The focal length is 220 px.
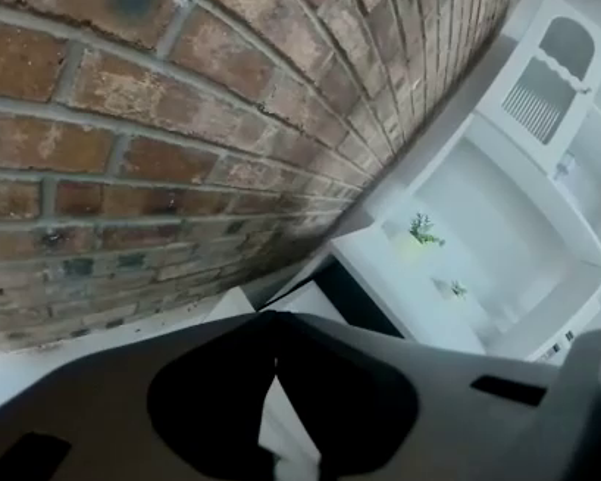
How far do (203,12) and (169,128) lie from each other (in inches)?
4.11

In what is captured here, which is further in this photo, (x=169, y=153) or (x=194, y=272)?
(x=194, y=272)

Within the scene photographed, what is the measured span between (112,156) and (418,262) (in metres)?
0.96

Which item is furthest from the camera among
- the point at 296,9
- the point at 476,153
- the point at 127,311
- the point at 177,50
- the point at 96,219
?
the point at 476,153

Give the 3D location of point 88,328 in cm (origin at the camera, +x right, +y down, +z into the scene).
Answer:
(-40.7, 19.4, 31.9)

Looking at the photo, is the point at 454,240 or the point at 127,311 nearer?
the point at 127,311

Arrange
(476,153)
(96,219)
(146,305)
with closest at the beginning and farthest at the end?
(96,219)
(146,305)
(476,153)

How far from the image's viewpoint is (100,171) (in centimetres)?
14.5

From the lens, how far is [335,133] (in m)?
0.37

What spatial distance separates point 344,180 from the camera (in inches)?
24.09

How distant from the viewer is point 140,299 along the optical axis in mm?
372

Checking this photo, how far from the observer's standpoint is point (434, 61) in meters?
0.40

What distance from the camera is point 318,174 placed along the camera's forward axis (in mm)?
461

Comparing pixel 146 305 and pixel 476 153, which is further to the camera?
pixel 476 153

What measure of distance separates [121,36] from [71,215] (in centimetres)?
17.4

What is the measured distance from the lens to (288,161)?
1.135ft

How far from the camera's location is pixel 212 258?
0.44 m

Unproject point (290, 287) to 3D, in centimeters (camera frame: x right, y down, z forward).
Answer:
(-2.3, 11.0, 51.9)

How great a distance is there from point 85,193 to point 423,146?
1071 mm

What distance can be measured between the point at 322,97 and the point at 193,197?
226mm

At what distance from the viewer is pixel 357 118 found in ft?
1.26

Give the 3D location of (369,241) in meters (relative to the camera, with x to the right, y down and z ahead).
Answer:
(0.198, 0.006, 0.636)

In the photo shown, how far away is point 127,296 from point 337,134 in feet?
1.61
